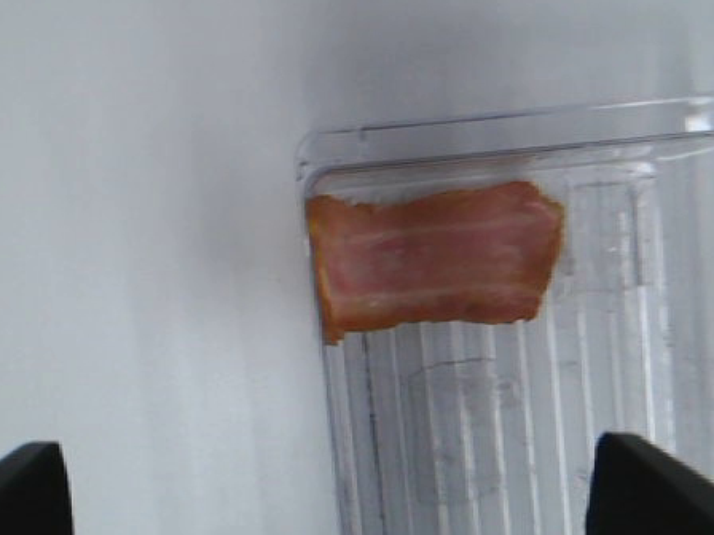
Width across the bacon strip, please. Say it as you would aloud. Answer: four centimetres
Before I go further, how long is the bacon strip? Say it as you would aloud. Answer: nine centimetres
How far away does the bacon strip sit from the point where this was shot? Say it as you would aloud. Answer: twenty-seven centimetres
